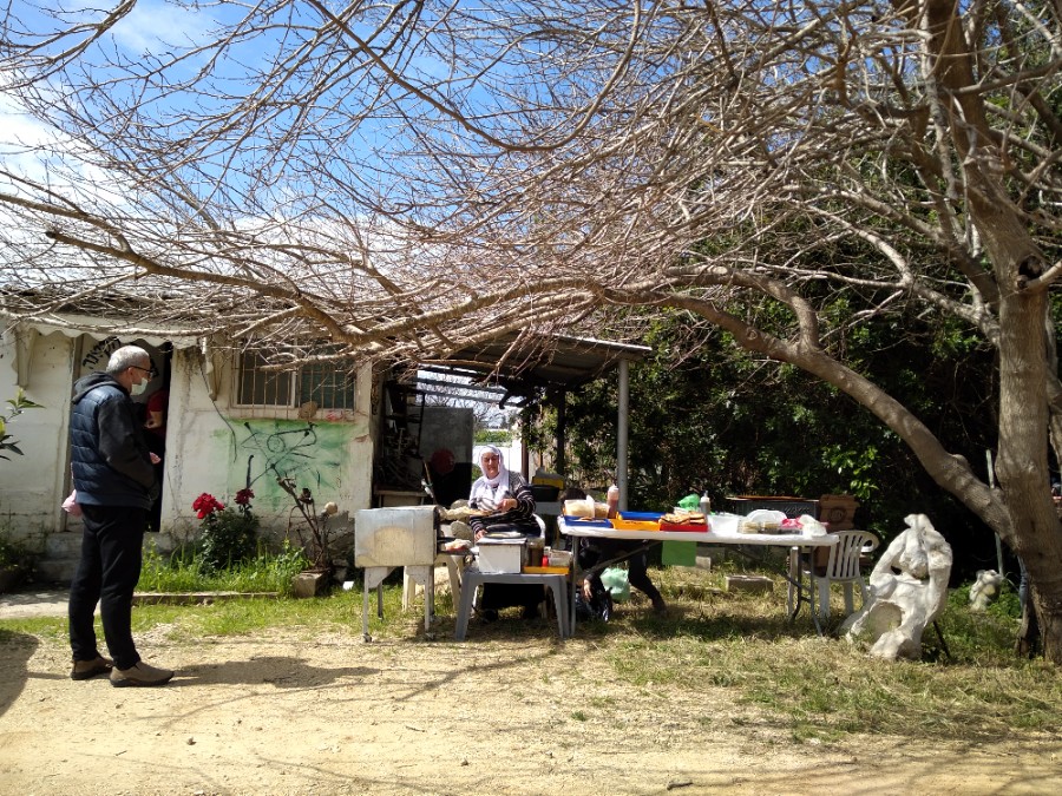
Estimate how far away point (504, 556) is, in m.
6.613
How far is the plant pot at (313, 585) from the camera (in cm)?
835.2
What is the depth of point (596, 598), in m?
7.301
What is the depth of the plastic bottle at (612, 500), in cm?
714.5
